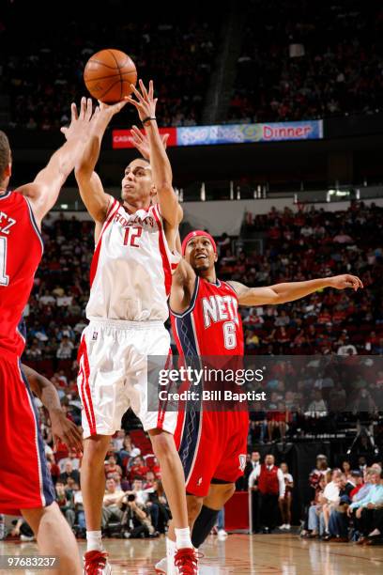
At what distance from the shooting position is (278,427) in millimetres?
16922

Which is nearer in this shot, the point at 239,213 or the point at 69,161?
the point at 69,161

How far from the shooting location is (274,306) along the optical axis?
24484mm

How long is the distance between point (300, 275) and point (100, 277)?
20207mm

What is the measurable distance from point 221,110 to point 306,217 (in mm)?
5793

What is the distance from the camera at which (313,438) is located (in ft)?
54.2

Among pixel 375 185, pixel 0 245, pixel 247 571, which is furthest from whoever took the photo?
pixel 375 185

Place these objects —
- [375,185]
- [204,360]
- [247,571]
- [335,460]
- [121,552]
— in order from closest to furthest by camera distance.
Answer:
[204,360] < [247,571] < [121,552] < [335,460] < [375,185]

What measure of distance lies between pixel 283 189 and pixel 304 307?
623 centimetres

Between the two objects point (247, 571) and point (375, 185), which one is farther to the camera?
point (375, 185)

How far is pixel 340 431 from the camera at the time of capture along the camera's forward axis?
656 inches

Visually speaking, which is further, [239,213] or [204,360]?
[239,213]

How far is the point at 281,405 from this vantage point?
1758 centimetres

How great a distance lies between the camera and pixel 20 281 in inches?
155

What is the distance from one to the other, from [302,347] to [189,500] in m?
15.9

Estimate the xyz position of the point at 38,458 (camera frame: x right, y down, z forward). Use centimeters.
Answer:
(-69, 77, 380)

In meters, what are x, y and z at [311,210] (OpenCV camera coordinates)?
(4.04, -2.58, 28.47)

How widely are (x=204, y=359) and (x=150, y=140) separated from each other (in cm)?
187

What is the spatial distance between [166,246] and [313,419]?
11.4m

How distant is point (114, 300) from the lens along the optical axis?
19.7ft

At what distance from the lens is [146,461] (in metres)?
16.2

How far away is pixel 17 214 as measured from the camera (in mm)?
3967

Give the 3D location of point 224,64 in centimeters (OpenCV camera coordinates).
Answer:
(130, -869, 3284)
